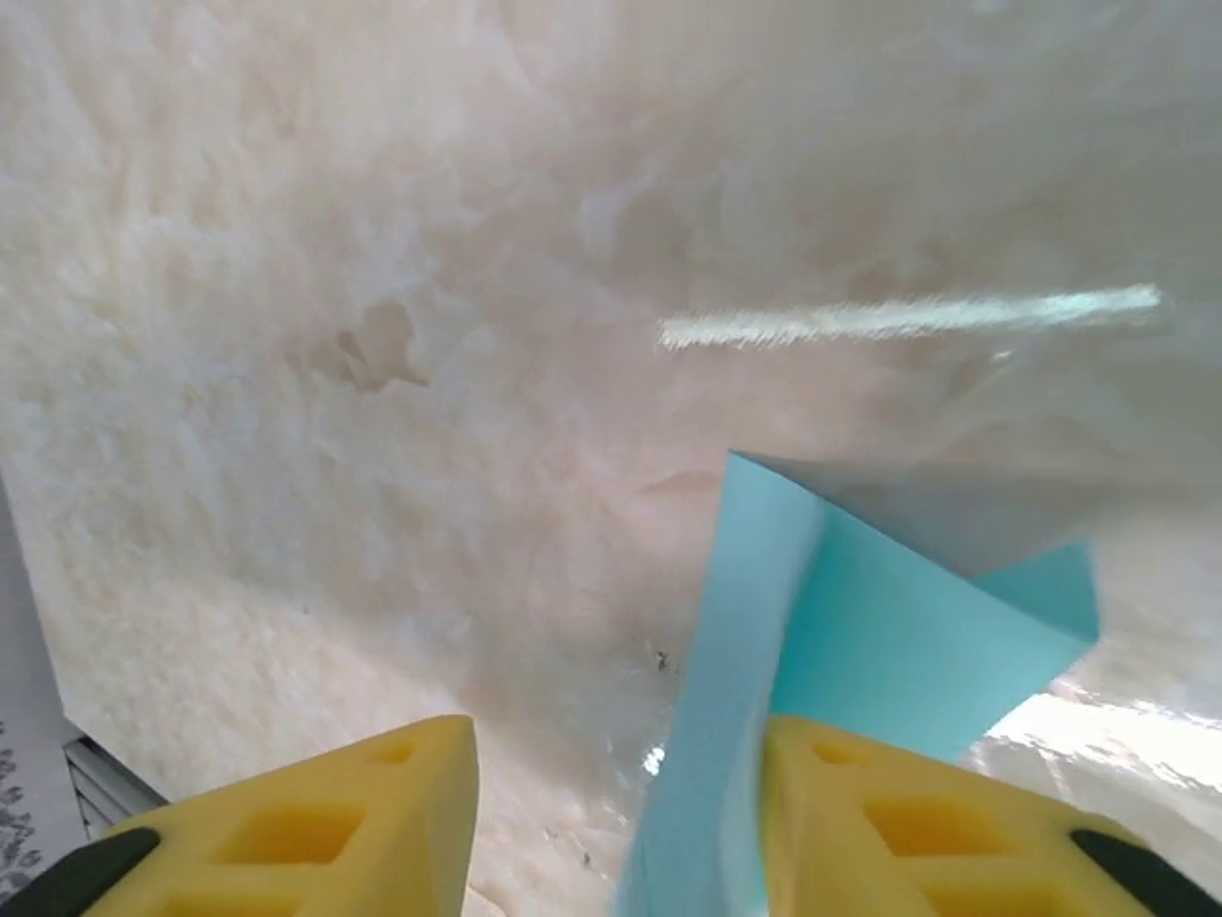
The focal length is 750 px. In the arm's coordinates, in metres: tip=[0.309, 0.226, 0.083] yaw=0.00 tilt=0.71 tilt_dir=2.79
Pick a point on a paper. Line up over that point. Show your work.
Paper: at (833, 625)
Spot straight below the gripper: (848, 577)
Offset right in the image ≈ -0.003 m
Offset up in the image ≈ -0.011 m
Image right, in the arm's axes = (cos(yaw), sin(yaw)) = (cos(0.00), sin(0.00)) = (1.000, 0.000)
Image up, in the arm's axes = (-sin(yaw), cos(yaw)) = (0.000, 1.000)
Move = offset right * image right + offset up * image up = -0.003 * (1.000, 0.000) + (-0.011) * (0.000, 1.000) = (-0.003, -0.011) m
New position = tip + move = (0.309, 0.226) + (-0.003, -0.011) = (0.306, 0.215) m
Distance to move = sqrt((-0.003)^2 + (-0.011)^2) = 0.011 m
Lined up before moving (within 0.02 m)? 0.011 < 0.02, so yes
